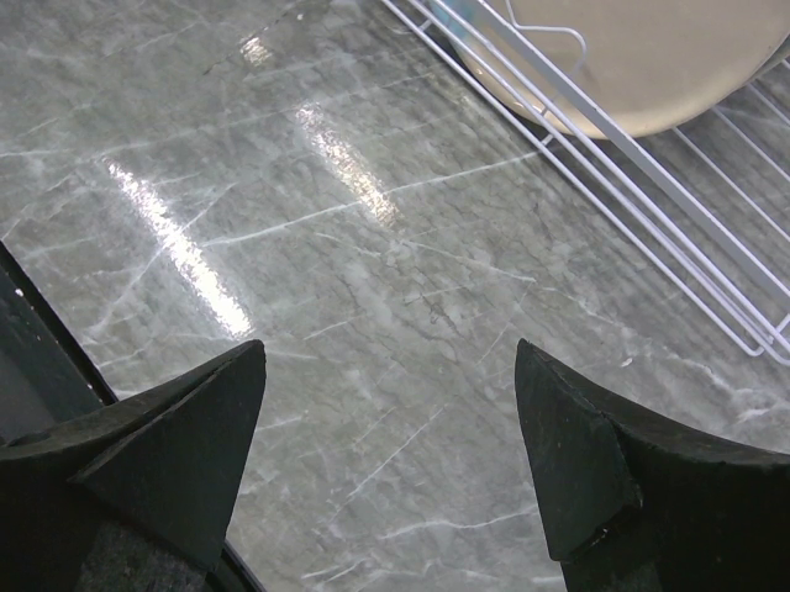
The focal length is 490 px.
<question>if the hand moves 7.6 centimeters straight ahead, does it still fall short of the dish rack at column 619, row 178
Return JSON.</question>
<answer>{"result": true}</answer>
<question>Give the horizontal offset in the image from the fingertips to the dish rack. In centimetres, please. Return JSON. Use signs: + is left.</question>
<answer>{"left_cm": -13.9}</answer>
